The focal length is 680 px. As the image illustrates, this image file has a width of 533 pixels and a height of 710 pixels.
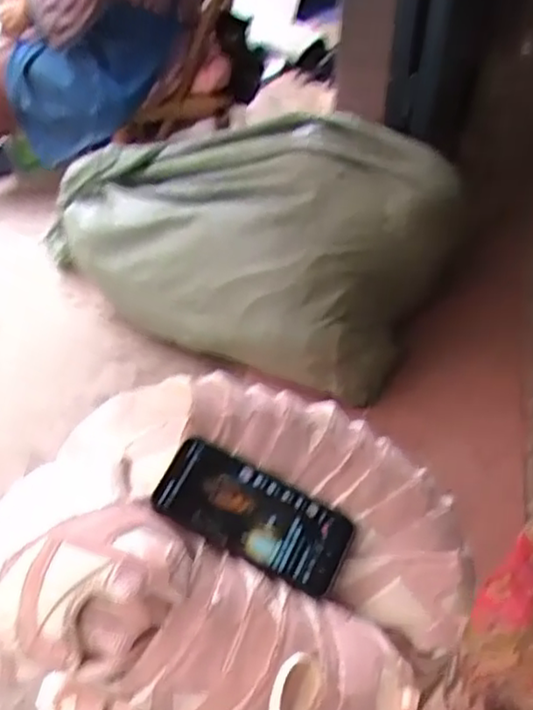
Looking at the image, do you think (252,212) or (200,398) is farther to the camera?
(252,212)

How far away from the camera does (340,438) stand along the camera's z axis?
63.5 cm

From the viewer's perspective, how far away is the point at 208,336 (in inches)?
49.25

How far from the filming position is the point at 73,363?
4.386ft

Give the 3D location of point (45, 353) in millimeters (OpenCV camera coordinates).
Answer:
(-427, 0, 1329)

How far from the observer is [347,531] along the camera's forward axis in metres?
0.573

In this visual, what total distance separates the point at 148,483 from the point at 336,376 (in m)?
0.584

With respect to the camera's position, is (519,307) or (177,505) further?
(519,307)

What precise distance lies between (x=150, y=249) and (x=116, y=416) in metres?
0.555

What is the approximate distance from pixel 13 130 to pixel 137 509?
4.986ft

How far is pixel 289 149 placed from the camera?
3.941ft

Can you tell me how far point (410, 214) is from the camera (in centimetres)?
118.9

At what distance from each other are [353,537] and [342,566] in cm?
2.9

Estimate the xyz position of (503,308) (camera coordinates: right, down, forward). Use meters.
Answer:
(0.481, -0.091, 1.398)

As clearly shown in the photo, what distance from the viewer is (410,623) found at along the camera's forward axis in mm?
565

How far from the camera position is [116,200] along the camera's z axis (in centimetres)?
134.6

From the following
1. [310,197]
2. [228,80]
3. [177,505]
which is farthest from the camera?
[228,80]

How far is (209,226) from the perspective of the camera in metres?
1.180

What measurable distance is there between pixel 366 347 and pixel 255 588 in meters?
0.717

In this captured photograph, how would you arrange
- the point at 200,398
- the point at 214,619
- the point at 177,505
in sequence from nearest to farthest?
the point at 214,619, the point at 177,505, the point at 200,398

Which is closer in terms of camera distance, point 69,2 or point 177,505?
point 177,505

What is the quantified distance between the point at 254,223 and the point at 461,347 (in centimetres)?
48.0

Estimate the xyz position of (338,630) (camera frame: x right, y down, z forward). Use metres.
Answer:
(0.057, 0.217, 0.514)
